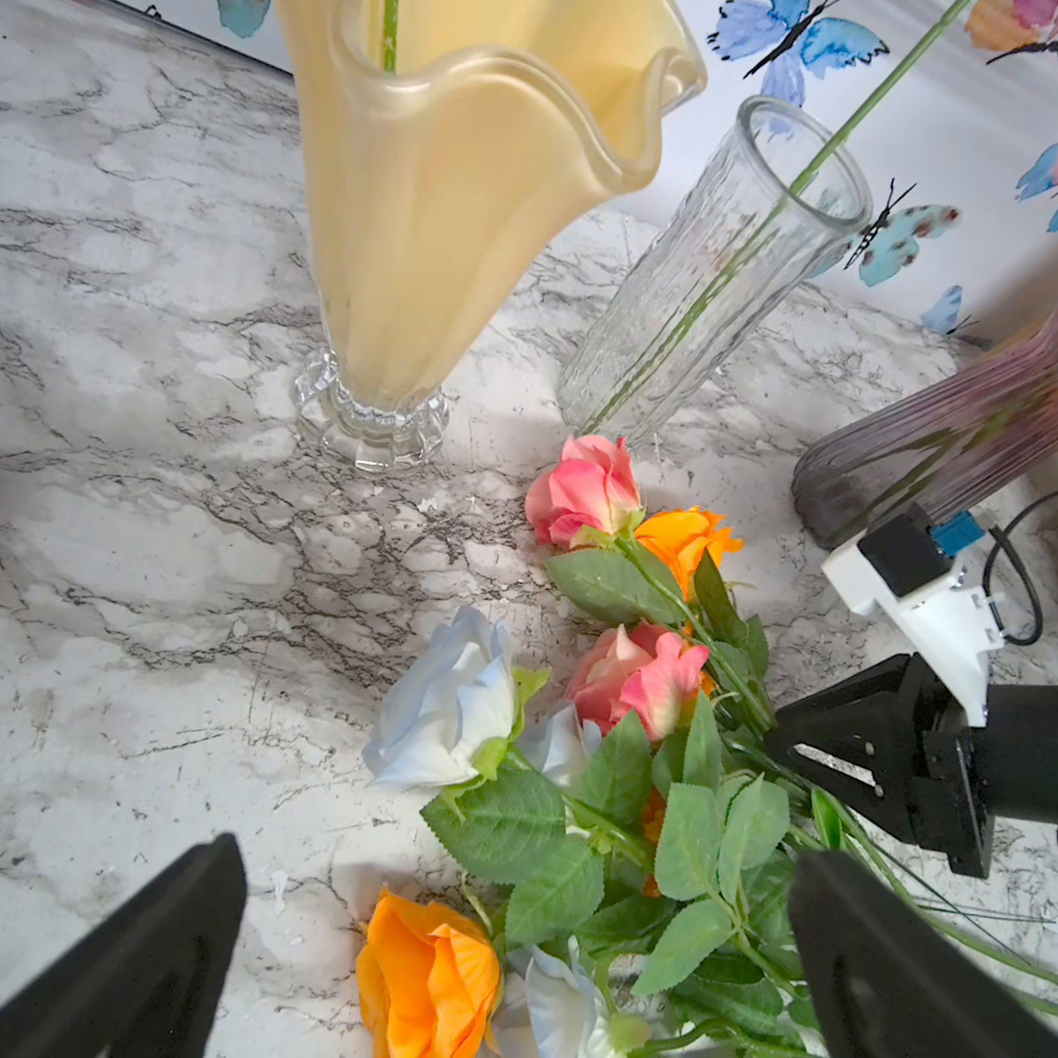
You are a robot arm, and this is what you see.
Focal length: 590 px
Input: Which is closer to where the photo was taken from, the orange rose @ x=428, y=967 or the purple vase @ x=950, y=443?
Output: The orange rose
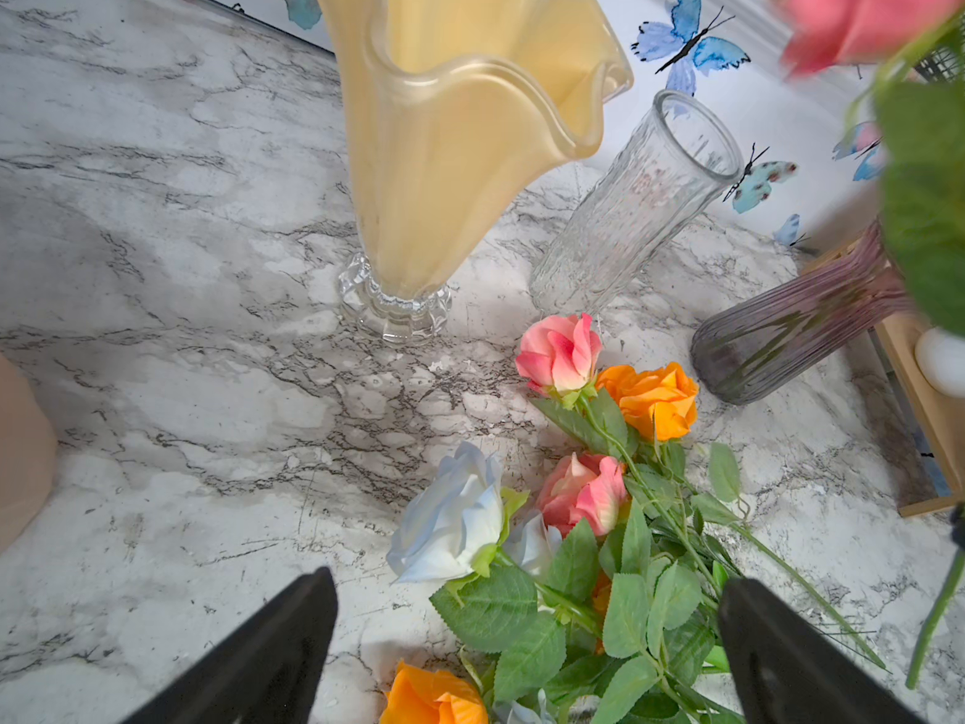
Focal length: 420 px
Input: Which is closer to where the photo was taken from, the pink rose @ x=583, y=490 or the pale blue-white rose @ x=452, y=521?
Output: The pale blue-white rose
